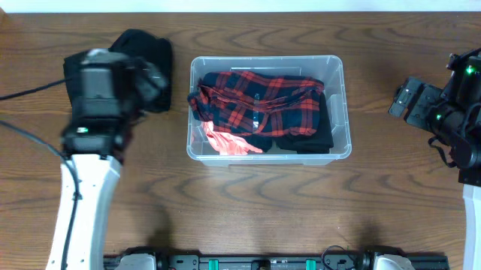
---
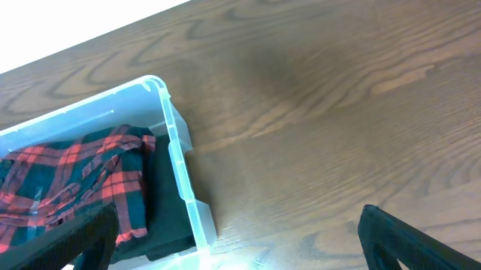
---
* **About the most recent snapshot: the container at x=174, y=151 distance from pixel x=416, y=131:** 39 cm
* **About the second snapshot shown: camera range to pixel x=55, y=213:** 38 cm
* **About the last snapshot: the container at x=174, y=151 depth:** 31 cm
